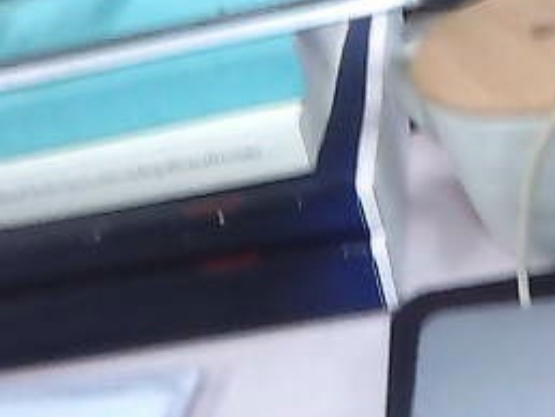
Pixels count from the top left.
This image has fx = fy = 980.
[request] How far is the wooden lid from where the picture was taken? Answer in cm. No need to be exact. Digits only. Answer null if you can't see it.
[reply] 34
[request] Judging from the image, how far is point x=491, y=252 from point x=521, y=250? Answer in cm. No need to be exact. Digits only.
[reply] 2
[request] Distance from camera to point x=530, y=334: does it exceed 20 centimetres? Answer yes or no.
[reply] Yes.
